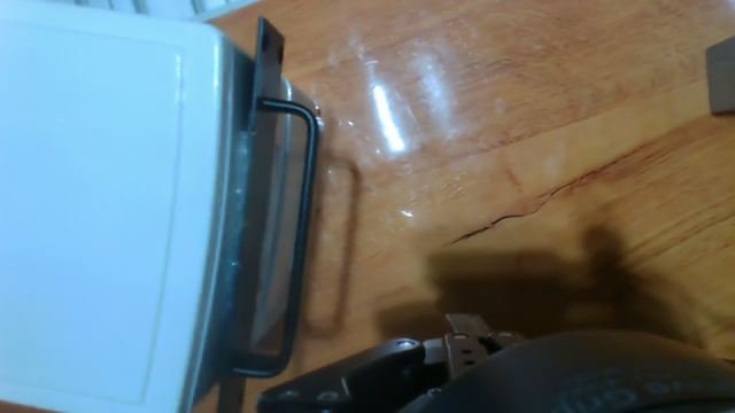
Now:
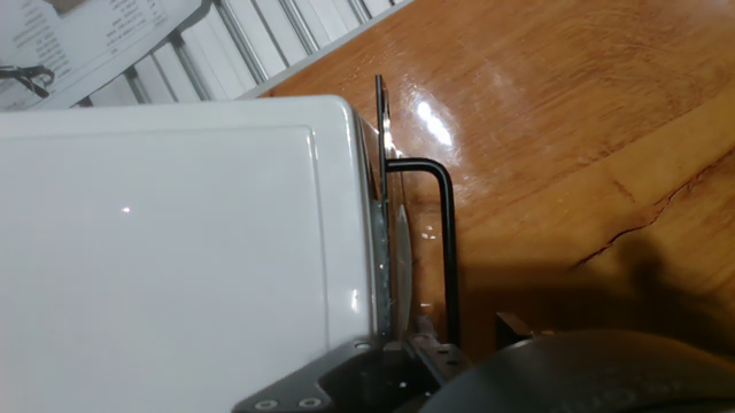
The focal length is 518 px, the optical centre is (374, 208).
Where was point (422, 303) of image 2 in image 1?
[316, 251]
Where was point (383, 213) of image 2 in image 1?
[247, 144]
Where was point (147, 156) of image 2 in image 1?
[31, 49]
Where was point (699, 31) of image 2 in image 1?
[610, 46]
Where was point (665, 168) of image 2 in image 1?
[554, 165]
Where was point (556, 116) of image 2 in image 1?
[467, 100]
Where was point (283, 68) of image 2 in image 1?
[223, 4]
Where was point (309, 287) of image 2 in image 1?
[158, 193]
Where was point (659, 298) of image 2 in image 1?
[526, 282]
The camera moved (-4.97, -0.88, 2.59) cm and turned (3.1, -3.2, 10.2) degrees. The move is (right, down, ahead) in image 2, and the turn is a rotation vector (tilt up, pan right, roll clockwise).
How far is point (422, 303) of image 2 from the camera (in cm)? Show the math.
Match in image 1: (316, 251)
Lens distortion: small
Without the rotation = (316, 251) rotated by (-3.1, 3.2, -10.2) degrees = (356, 286)
Parallax in x = 356 − 422 = -66 px
Pixels from centre = 356 − 374 = -18 px
Depth = (focal length × move right − pixels from centre × move ahead) ÷ parallax = (518 × (-4.97) − (-18) × 2.59) ÷ (-66) = (-2574.46 − (-46.62)) ÷ (-66) = -2527.84 ÷ (-66) = 38.3 cm
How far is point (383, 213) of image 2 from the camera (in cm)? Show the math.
Match in image 1: (247, 144)
Lens distortion: small
Without the rotation = (247, 144) rotated by (-3.1, 3.2, -10.2) degrees = (271, 193)
Parallax in x = 271 − 383 = -112 px
Pixels from centre = 271 − 374 = -103 px
Depth = (focal length × move right − pixels from centre × move ahead) ÷ parallax = (518 × (-4.97) − (-103) × 2.59) ÷ (-112) = (-2574.46 − (-266.77)) ÷ (-112) = -2307.69 ÷ (-112) = 20.6 cm
